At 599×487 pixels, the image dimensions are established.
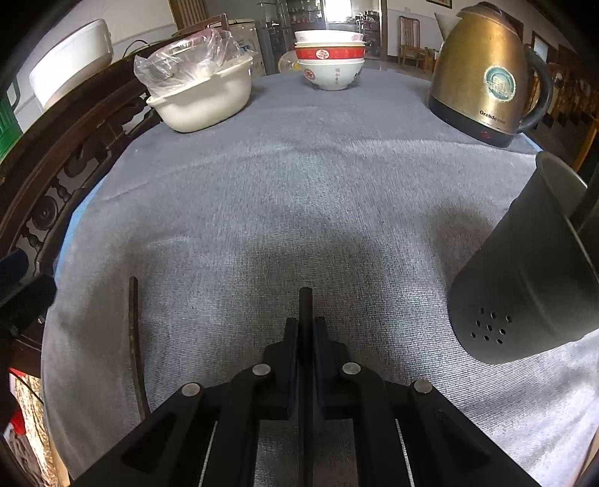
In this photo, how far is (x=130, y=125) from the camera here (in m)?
0.329

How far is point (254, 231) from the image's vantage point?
165 mm

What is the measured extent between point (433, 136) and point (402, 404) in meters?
0.281

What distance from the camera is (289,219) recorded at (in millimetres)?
168

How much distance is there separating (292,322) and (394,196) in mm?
127

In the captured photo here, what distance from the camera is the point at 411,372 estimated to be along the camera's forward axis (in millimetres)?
107

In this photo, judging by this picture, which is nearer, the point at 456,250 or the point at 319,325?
the point at 319,325

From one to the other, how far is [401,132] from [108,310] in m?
0.354

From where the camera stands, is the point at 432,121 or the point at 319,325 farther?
the point at 432,121

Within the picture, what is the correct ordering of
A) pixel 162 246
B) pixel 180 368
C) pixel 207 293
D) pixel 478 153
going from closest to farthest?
pixel 180 368 → pixel 207 293 → pixel 162 246 → pixel 478 153

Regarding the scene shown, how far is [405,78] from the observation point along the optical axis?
356mm

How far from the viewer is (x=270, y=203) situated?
179 millimetres

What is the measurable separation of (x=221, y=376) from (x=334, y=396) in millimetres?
77

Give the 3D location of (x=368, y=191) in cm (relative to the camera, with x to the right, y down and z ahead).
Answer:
(5.3, -5.9, 17.4)

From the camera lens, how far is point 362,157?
198mm

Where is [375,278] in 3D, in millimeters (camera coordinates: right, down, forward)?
(45, 9, 137)

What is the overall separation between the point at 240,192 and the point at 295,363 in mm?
156

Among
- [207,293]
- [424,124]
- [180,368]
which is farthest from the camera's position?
[424,124]

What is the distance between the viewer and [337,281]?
13.9cm

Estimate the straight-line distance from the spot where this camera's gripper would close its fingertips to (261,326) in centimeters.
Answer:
2.5

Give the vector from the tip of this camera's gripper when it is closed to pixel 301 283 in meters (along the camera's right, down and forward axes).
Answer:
(-0.002, -0.025, 0.012)

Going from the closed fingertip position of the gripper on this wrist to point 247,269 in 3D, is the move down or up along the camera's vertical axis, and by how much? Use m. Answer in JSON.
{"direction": "up", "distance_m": 0.033}

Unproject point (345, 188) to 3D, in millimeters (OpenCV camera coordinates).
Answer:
(35, -62, 178)

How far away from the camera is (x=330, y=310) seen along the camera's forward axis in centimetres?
13.1

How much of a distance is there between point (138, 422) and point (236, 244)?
0.502ft

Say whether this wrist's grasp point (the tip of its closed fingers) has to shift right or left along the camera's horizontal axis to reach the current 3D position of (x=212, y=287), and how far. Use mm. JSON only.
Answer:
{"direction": "left", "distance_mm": 62}

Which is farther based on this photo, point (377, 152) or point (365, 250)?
point (377, 152)
